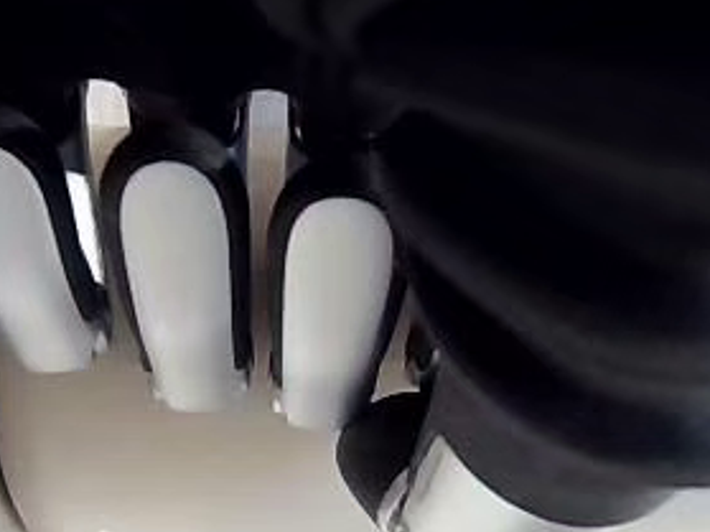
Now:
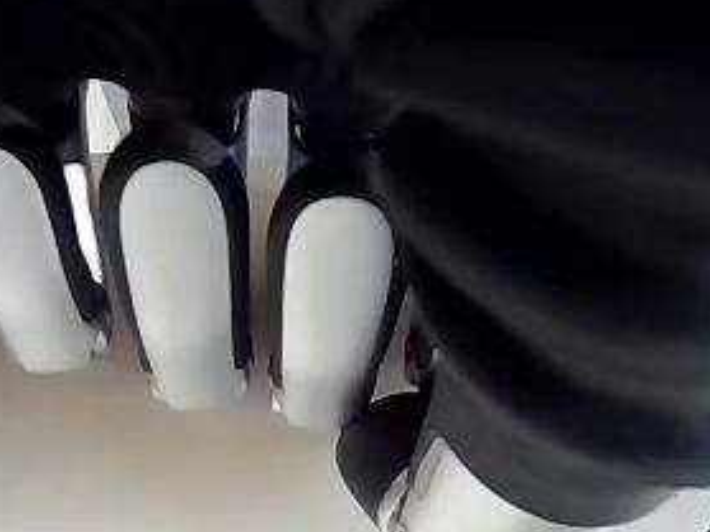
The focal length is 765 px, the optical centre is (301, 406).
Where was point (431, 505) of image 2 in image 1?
on the gripper
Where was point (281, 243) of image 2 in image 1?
on the gripper
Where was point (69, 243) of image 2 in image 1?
on the gripper
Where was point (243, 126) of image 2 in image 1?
on the gripper
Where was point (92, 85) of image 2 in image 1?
on the gripper
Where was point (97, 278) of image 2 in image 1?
on the gripper
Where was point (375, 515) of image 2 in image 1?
on the gripper
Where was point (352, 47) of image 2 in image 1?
on the gripper
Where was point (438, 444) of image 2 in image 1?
on the gripper
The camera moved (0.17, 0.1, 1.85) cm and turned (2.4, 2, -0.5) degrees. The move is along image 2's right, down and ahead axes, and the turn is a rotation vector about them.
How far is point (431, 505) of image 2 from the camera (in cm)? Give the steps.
Match in image 1: it moves with the camera, so can't triangulate
Depth by eye ≈ 9.5 cm
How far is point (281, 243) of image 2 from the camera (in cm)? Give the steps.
Match in image 1: it moves with the camera, so can't triangulate
Depth by eye ≈ 8.9 cm
